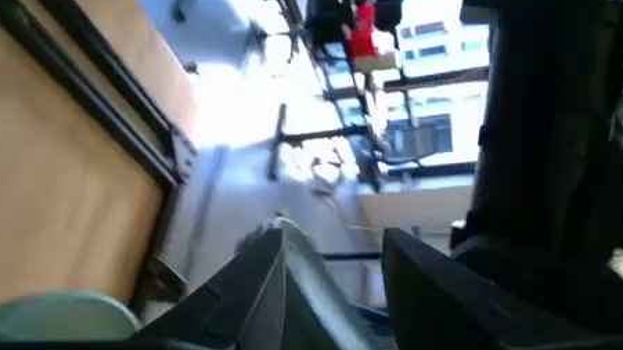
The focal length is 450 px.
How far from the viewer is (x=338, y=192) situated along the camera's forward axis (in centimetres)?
500.9

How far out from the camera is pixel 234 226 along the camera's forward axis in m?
2.758

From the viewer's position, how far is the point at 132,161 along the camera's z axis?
21.11 inches

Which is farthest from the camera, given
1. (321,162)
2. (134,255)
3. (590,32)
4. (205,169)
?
(321,162)

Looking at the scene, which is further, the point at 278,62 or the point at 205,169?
the point at 278,62

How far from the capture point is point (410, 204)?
5380 mm

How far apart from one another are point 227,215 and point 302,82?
5.521 feet

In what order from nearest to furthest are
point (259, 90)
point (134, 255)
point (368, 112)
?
1. point (134, 255)
2. point (368, 112)
3. point (259, 90)

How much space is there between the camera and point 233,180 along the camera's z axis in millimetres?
2799

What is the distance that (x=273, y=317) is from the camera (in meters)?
0.081

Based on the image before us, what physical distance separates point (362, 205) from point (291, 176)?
1.935 m

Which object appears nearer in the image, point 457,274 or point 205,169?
point 457,274

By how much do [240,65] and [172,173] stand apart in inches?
100.93

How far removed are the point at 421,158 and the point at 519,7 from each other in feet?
15.264

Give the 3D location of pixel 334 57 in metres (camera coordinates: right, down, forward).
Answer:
(0.189, -0.985, 3.772)

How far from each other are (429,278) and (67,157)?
451 millimetres

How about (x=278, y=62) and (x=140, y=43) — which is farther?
(x=278, y=62)

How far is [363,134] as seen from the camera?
3348 mm

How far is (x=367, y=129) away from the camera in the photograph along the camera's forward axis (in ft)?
9.940

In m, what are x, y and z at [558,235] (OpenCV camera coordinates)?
(0.109, 0.027, 0.202)

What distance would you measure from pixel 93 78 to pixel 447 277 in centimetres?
48.4

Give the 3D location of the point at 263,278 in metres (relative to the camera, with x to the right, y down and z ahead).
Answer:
(-0.008, 0.018, 0.077)

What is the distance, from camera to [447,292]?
73 mm
